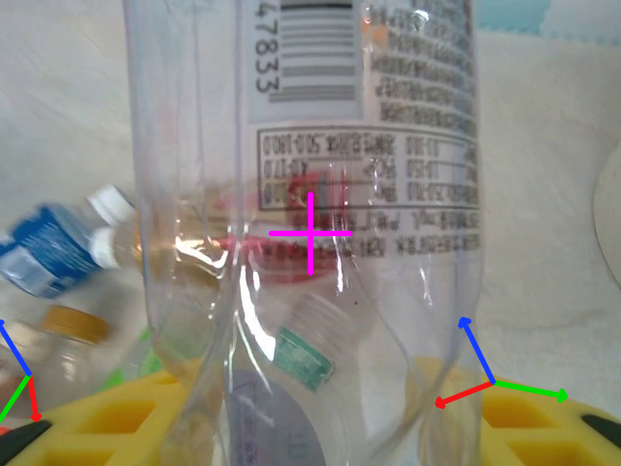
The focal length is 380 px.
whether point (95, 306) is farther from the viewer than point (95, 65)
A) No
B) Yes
A
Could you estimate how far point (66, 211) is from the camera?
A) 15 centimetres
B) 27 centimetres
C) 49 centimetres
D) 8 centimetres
B
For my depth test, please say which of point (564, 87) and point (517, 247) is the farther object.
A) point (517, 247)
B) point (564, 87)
B
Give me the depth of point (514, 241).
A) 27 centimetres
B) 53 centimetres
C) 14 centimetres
A
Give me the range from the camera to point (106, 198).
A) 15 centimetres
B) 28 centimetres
B
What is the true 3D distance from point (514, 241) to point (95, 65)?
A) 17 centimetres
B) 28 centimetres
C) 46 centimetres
C
